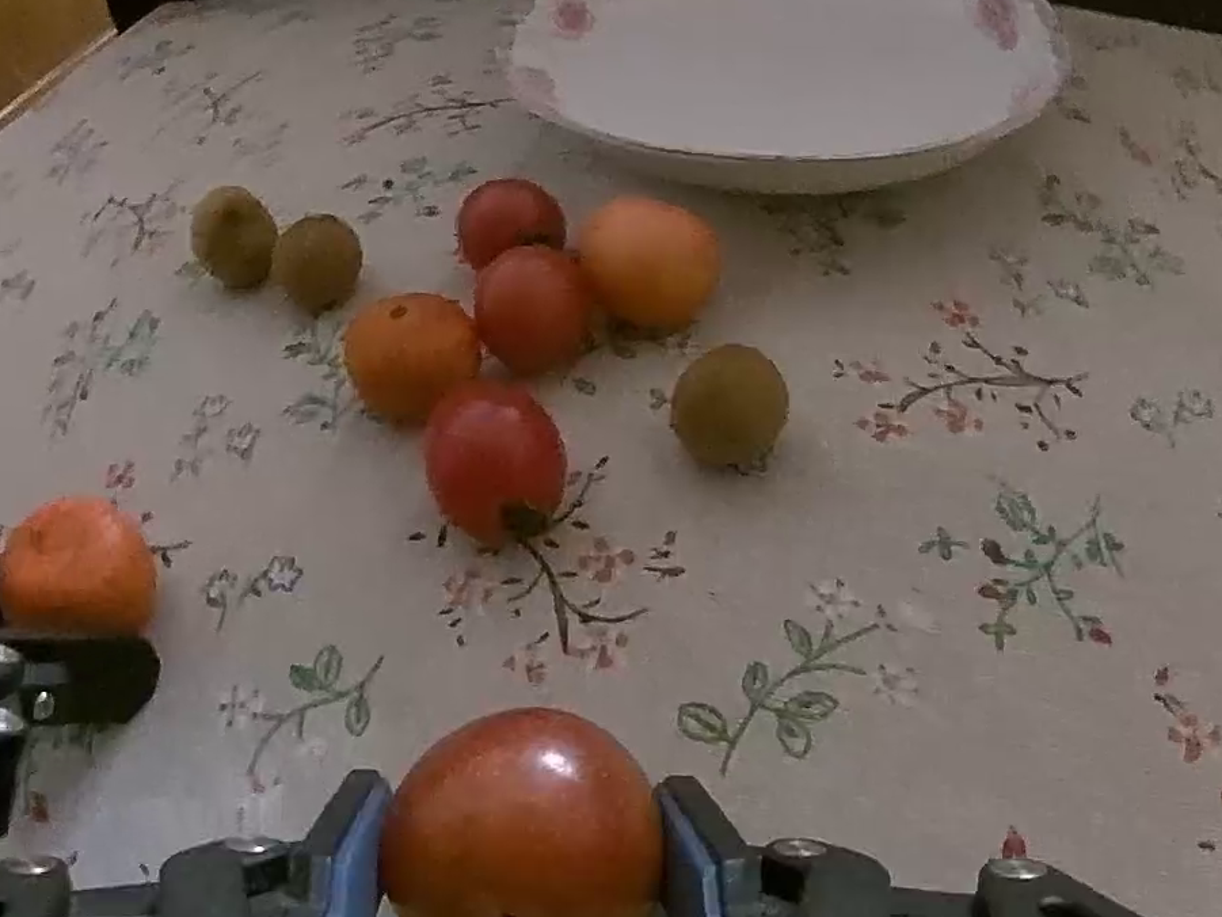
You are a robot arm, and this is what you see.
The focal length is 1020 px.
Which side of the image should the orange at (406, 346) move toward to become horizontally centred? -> Right
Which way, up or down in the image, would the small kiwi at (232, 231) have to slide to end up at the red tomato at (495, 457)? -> Down
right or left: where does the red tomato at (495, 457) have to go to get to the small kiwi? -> Left
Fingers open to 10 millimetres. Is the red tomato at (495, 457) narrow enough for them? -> No
